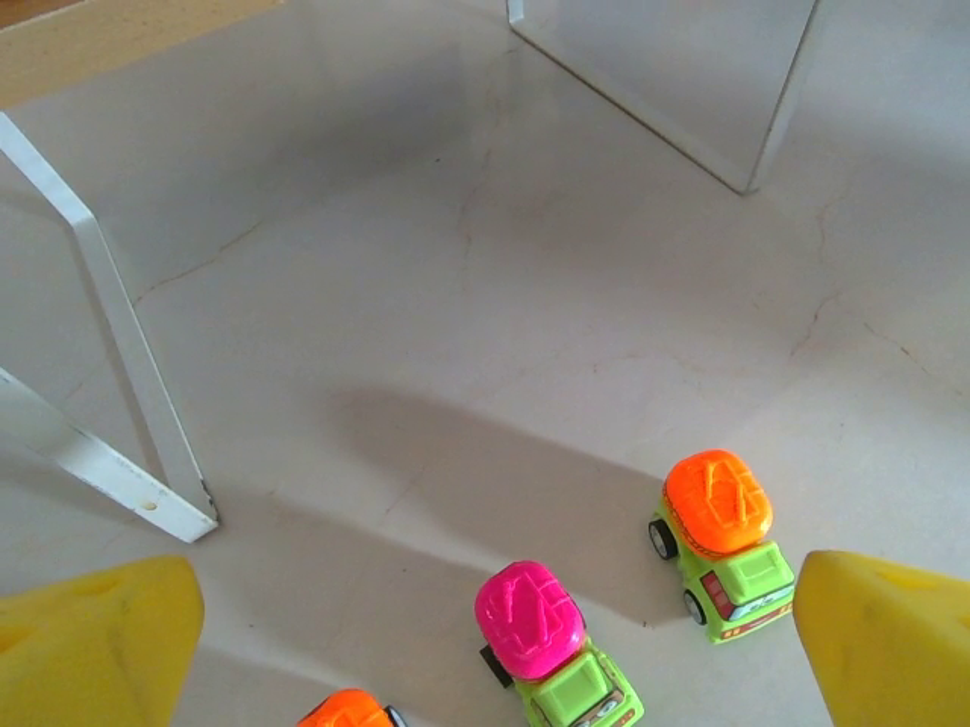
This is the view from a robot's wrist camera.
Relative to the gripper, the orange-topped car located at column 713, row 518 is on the right.
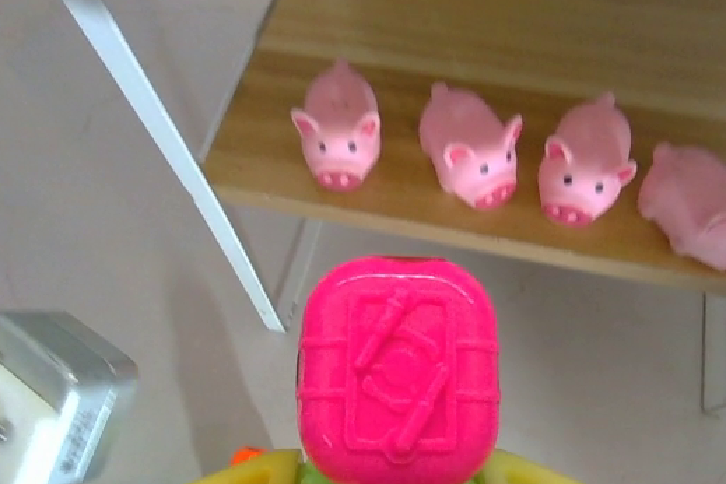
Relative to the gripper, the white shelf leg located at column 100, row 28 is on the left.
